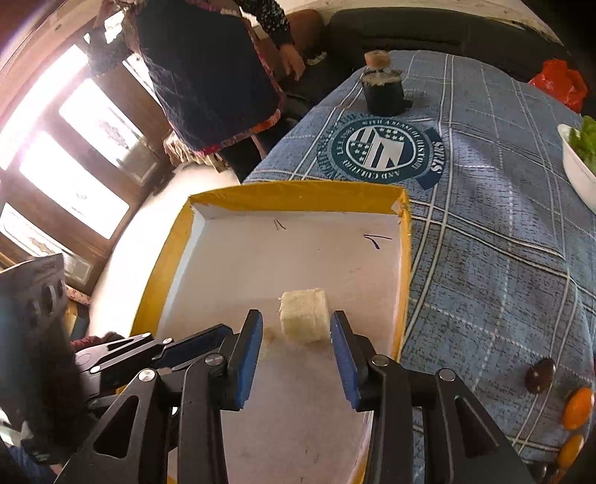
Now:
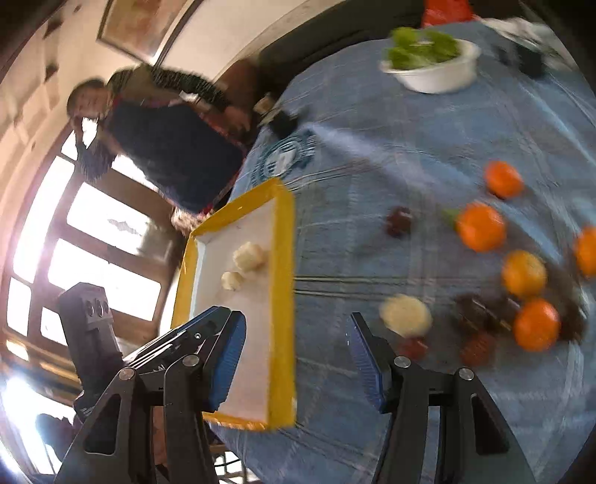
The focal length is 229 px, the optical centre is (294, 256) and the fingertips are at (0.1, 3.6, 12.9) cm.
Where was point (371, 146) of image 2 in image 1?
[531, 224]
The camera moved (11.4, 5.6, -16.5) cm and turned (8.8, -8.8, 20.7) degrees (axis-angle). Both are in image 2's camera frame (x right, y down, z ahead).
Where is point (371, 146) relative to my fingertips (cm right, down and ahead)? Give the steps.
In image 1: (531, 224)
Lens distortion: too large to triangulate
Depth: about 25.2 cm
Right of the camera: about 9.6 cm
Down from the camera: about -13.9 cm
From the fingertips = (right, down, depth) - fingertips = (9.6, -13.9, 25.2) - (0.1, 3.6, 12.9) = (9.5, -17.5, 12.3) cm
If I closed now, would that point be between the fingertips? no
